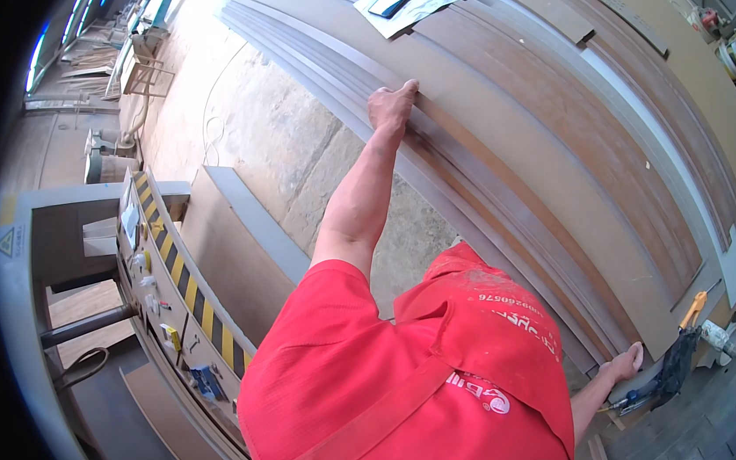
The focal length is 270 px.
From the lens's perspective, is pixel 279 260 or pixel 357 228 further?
pixel 279 260

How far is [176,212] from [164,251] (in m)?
1.122

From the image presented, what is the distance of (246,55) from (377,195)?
273.9 centimetres

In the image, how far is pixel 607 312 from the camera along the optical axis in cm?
41.4

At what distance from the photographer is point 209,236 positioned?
71.18 inches

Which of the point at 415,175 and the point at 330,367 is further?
the point at 415,175

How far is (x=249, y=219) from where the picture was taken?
1.696 meters

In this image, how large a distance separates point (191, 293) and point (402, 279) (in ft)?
3.733

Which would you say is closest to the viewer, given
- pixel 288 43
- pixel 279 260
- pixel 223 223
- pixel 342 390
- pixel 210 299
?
pixel 342 390

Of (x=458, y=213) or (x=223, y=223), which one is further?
(x=223, y=223)

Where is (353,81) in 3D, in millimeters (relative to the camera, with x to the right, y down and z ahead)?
(-46, -371, 606)

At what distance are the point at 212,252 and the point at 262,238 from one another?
58.8 cm

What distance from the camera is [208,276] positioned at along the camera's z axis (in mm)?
1918

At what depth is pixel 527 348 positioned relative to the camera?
0.819ft

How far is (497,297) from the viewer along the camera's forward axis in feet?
1.271

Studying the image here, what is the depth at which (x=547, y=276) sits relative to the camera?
477 millimetres

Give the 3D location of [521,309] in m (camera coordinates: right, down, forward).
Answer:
(0.233, 0.124, 0.354)

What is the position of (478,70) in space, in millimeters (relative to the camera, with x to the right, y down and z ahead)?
(232, -359, 488)

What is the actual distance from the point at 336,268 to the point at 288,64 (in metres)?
0.743

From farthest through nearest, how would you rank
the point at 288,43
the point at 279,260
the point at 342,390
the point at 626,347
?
1. the point at 279,260
2. the point at 288,43
3. the point at 626,347
4. the point at 342,390

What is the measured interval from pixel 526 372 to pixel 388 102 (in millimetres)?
487

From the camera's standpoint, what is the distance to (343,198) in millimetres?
423

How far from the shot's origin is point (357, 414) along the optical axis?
0.538ft
